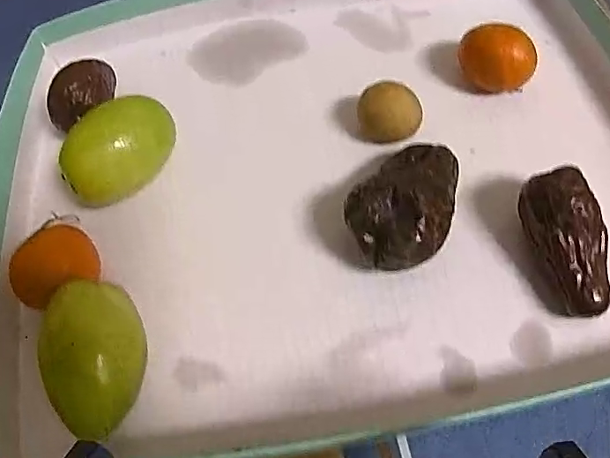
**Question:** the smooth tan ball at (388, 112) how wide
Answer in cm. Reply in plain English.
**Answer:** To grasp the smooth tan ball at (388, 112), the gripper must open about 2.6 cm.

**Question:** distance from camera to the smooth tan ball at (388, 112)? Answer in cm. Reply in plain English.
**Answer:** Relative to the camera, the smooth tan ball at (388, 112) sits at a depth of 20.2 cm.

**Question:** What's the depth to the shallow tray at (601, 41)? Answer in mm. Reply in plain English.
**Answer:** The shallow tray at (601, 41) sits 221 mm from the camera.

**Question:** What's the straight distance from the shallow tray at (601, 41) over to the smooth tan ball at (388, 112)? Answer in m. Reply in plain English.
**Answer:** The straight-line distance between the shallow tray at (601, 41) and the smooth tan ball at (388, 112) is 0.126 m.

